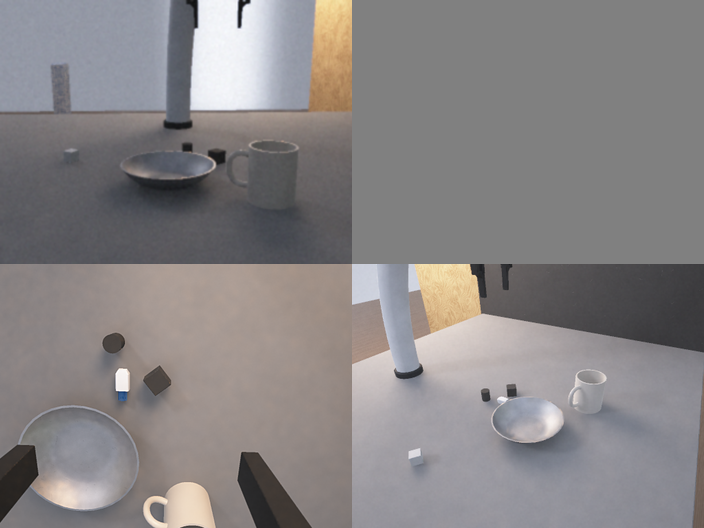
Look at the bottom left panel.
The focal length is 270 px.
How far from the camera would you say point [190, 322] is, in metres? 0.362 metres
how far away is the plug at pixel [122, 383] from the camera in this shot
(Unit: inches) 14.6 inches
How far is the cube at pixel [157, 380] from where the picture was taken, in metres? 0.357 metres
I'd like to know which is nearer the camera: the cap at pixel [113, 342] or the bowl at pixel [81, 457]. the cap
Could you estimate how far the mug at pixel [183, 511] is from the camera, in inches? 14.7 inches
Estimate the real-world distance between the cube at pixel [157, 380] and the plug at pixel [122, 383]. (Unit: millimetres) 51 millimetres
